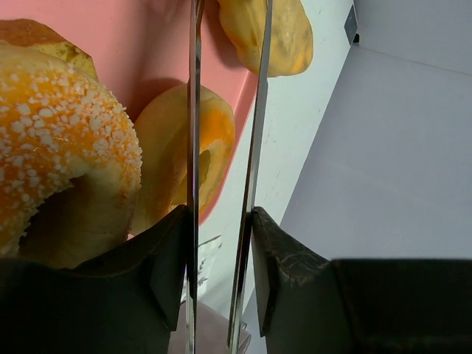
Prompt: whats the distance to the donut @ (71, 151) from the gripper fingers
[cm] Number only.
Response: 8.9

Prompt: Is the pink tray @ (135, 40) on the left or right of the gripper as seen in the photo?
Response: left

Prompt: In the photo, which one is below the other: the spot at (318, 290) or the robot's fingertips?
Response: the spot at (318, 290)

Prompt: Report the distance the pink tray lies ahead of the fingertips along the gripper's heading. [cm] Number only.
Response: 6.2

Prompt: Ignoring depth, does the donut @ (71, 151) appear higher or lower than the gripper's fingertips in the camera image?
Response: higher

